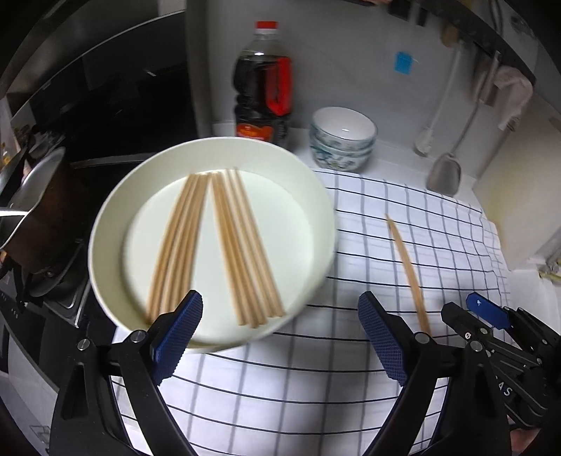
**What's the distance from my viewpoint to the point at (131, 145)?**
37 cm.

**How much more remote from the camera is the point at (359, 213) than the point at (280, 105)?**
4 cm.

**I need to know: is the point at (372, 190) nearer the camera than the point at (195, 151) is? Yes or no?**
No.

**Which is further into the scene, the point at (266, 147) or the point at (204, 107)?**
The point at (204, 107).

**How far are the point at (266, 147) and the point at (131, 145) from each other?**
33 cm.

